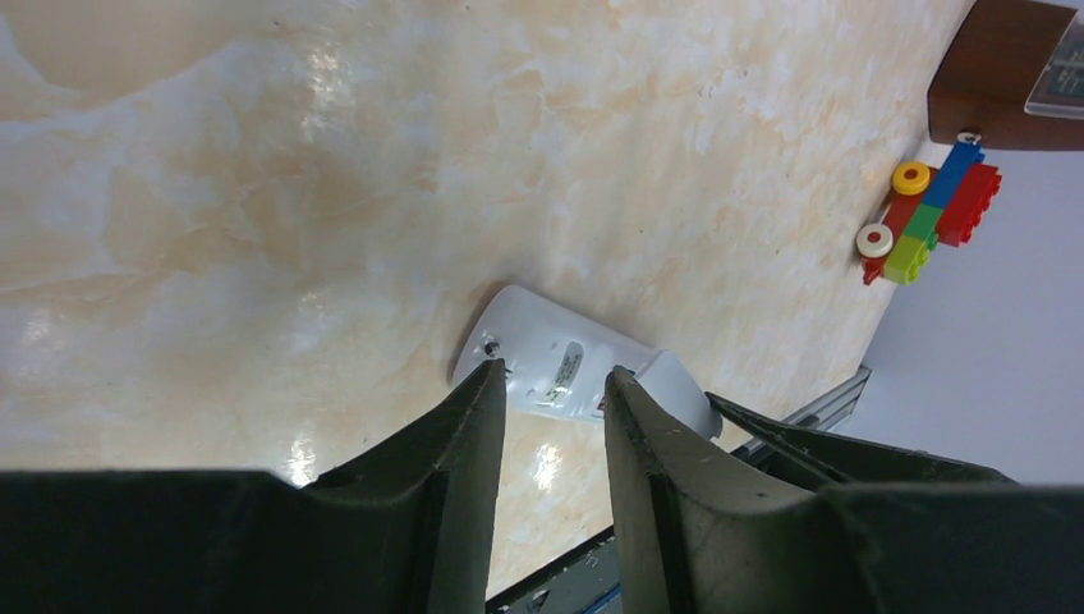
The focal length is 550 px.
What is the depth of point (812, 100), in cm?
31.4
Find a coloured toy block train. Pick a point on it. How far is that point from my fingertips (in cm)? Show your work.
Where the fingertips would meet: at (551, 379), depth ≈ 14.9 cm
Coloured toy block train: at (942, 197), depth ≈ 46.7 cm
Forward = object depth - fingertip depth = 46.7 - 14.9 = 31.8 cm
Right of the fingertips ≈ 33.5 cm
Down from the fingertips ≈ -11.3 cm
Straight-line distance = √(forward² + right² + down²) = √(31.8² + 33.5² + (-11.3)²) = 47.6 cm
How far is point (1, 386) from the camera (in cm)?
11.1
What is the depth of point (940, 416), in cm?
73.3
